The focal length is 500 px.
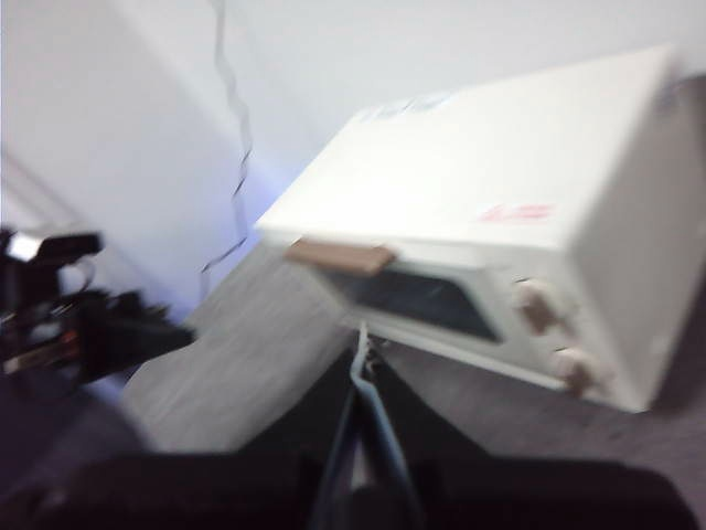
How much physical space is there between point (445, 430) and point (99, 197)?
3.786 ft

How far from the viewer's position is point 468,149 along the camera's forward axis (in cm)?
39.9

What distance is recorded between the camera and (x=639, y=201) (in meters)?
0.316

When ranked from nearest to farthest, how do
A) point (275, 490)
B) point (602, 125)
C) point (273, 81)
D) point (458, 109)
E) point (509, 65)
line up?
1. point (275, 490)
2. point (602, 125)
3. point (458, 109)
4. point (509, 65)
5. point (273, 81)

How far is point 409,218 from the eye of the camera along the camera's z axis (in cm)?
37.5

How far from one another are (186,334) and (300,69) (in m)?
0.775

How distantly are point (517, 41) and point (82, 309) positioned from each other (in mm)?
689

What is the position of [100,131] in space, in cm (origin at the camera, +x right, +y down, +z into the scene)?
(-54.9, -27.6, 105.2)

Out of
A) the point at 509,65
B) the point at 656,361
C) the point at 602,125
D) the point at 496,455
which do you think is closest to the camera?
the point at 602,125

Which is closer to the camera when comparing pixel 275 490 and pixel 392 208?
pixel 275 490

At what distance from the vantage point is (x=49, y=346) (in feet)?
1.256

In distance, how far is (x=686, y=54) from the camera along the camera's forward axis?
0.655 metres

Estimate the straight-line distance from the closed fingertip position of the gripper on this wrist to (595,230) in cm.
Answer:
20.6

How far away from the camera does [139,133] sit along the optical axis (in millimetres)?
1090

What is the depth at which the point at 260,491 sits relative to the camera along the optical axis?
0.174 feet

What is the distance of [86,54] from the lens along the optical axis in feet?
3.314

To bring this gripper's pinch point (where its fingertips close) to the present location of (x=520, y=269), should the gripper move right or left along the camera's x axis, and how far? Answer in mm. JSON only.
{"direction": "right", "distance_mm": 98}

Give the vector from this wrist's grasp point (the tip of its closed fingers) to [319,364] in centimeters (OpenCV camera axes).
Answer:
(-5.4, 10.4, 50.2)

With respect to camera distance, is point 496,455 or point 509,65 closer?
point 496,455

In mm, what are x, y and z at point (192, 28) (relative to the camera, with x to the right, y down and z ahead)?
(-359, -499, 1061)

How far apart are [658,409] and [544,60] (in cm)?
56.0

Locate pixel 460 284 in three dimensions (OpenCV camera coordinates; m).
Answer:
(0.073, 0.016, 0.367)

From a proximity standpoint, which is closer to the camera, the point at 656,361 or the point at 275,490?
the point at 275,490

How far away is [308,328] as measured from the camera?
707 millimetres

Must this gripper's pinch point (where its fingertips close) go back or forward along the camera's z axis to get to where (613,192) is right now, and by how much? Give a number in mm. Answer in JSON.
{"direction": "forward", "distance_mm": 162}

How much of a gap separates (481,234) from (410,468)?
0.839 feet

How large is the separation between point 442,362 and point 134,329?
30.3 centimetres
